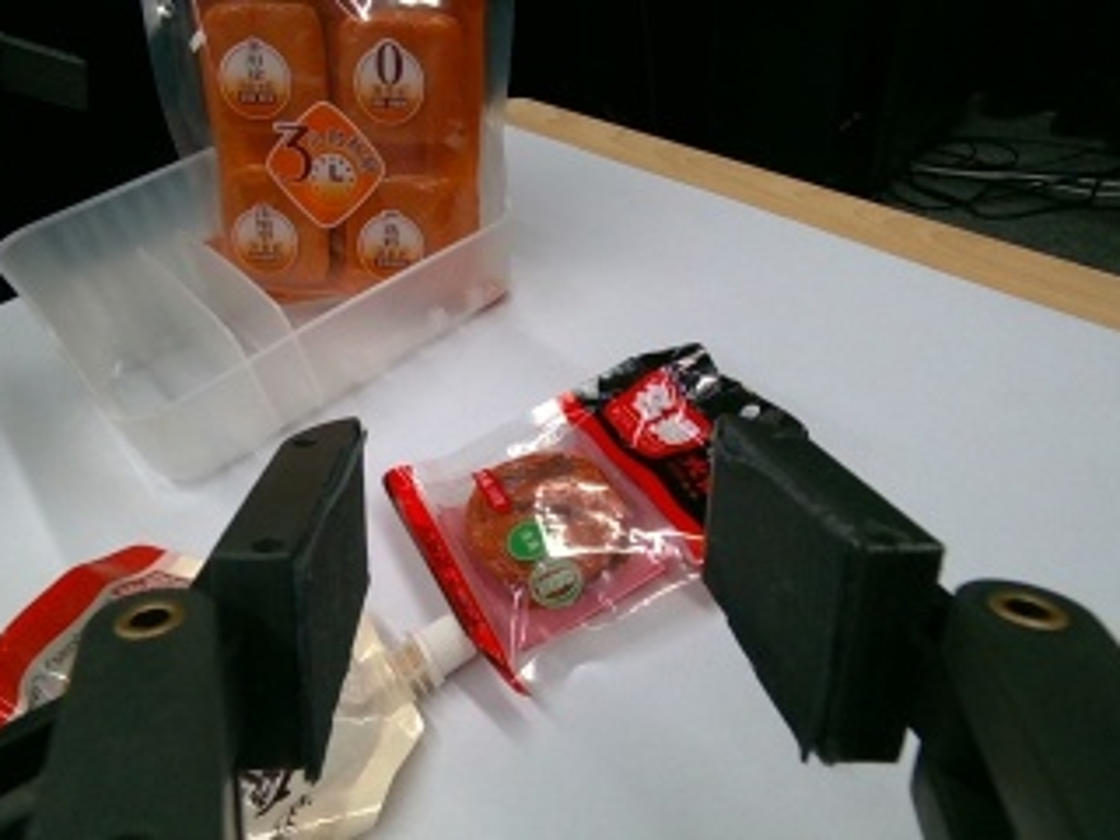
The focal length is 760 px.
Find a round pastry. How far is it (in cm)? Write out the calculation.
Location: (544, 505)
Opposite edges: (488, 565), (603, 475)
Size in the image = √((603 − 488)² + (565 − 475)²) = 146 px
Physical size ≈ 5.6 cm
Depth = focal length × physical size / size in the image = 760 × 5.6 / 146 = 29.2 cm
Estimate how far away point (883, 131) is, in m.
1.49
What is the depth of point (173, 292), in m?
0.41
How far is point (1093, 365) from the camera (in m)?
0.32
